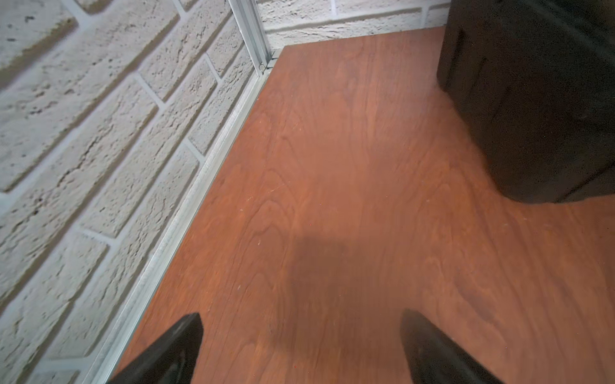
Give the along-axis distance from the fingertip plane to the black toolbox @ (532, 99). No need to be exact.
9 centimetres
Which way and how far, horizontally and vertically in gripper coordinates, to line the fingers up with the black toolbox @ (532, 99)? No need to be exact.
Right: 15 centimetres, up: 8 centimetres
